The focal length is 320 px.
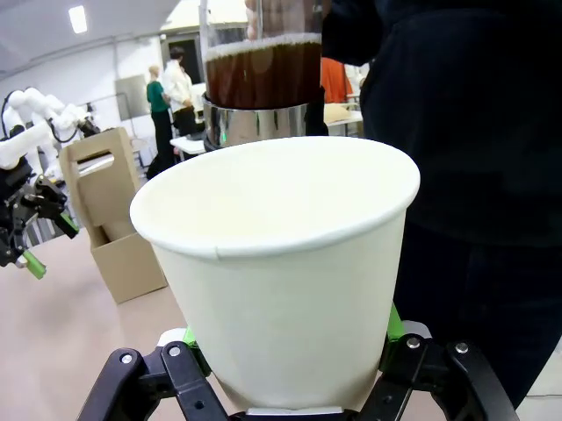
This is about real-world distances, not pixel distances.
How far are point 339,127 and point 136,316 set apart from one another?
5.220 ft

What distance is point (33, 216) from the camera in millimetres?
341

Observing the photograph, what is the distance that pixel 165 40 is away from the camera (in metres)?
5.487

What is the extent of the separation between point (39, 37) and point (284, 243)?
5797 mm

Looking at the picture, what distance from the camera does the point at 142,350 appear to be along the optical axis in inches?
12.52

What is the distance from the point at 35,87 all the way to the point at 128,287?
250.89 inches

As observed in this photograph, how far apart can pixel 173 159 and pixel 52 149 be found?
8.192 feet

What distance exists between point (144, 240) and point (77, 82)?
6258 mm

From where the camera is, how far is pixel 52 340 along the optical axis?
331 mm

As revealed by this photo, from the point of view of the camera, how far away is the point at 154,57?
18.034 ft

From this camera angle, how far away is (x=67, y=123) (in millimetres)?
1720

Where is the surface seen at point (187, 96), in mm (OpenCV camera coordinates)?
(-1226, -1603, 3890)

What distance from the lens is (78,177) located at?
1.336 feet

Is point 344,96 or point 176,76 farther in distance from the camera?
point 344,96

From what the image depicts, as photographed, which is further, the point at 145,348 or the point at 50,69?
the point at 50,69

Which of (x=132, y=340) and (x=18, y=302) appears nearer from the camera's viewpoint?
(x=132, y=340)

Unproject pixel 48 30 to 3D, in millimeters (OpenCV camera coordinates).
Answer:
(-3569, -2890, 3349)

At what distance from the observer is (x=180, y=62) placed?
3868mm

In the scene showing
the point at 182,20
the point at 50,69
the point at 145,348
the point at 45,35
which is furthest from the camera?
the point at 182,20

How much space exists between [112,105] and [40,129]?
20.265 feet

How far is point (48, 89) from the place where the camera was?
14.775ft

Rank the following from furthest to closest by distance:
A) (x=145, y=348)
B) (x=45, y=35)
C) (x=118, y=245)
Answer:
1. (x=45, y=35)
2. (x=118, y=245)
3. (x=145, y=348)

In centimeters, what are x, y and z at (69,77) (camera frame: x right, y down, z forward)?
(-395.7, -263.5, 467.7)
